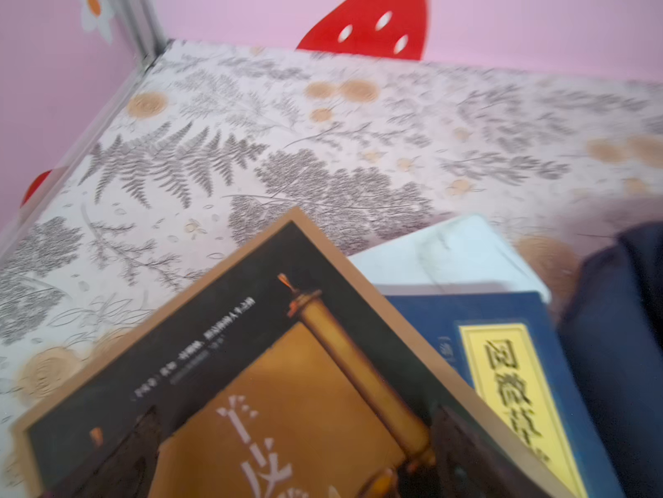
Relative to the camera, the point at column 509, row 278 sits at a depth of 7 inches.
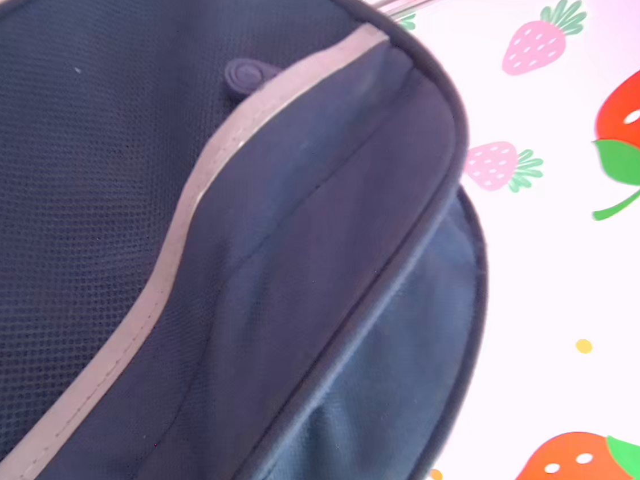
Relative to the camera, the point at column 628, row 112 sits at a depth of 23 inches.
